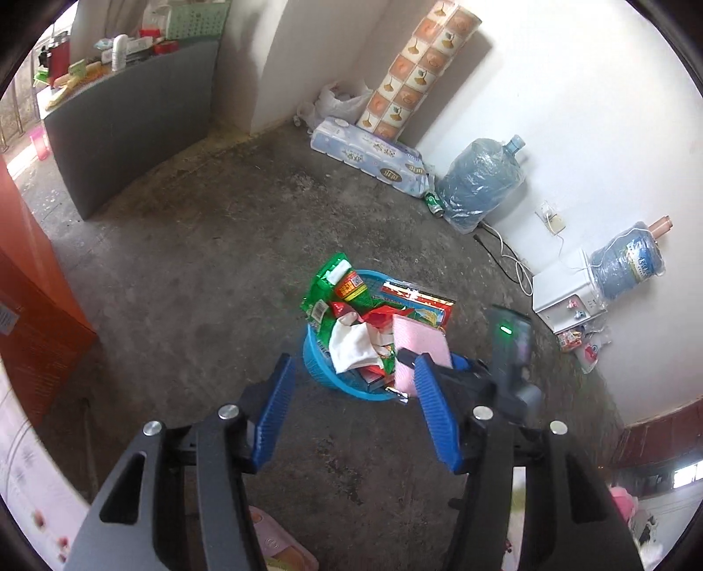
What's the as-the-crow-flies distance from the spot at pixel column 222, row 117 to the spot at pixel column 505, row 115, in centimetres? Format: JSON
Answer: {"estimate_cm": 118.5}
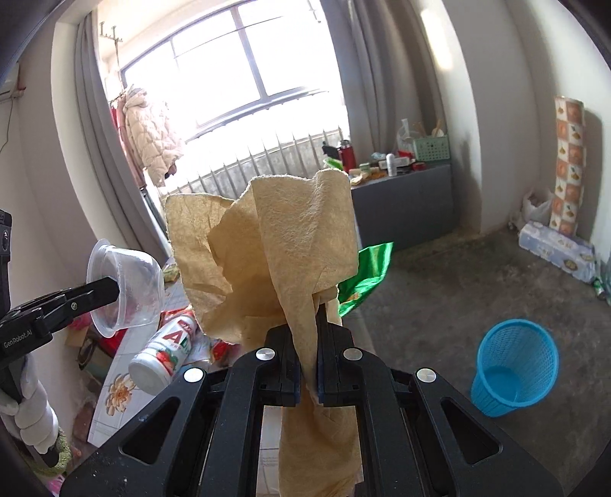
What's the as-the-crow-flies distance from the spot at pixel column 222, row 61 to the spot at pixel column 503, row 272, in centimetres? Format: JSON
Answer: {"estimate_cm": 283.1}
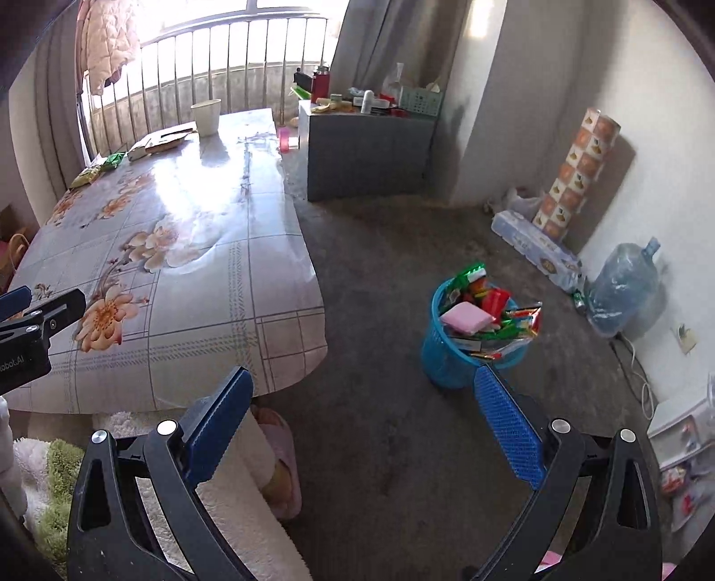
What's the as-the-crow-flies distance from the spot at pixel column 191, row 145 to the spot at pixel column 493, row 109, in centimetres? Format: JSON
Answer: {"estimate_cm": 117.9}
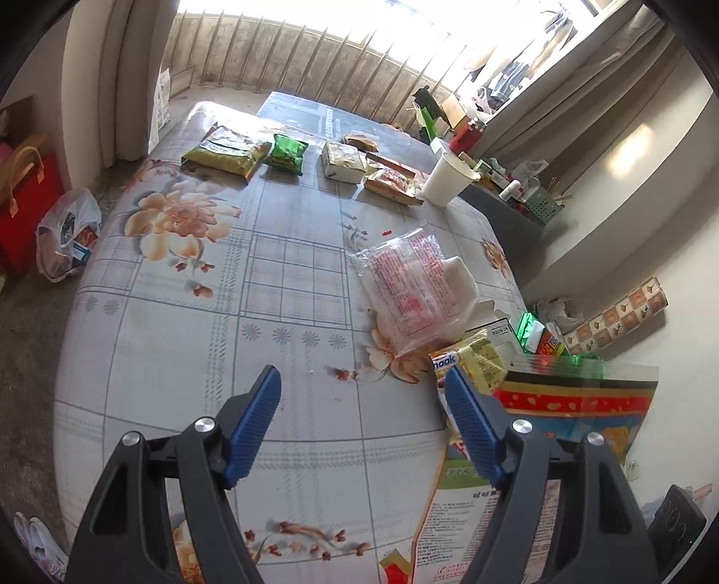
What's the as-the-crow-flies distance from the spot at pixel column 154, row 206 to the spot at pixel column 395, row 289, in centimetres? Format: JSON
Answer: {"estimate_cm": 27.2}
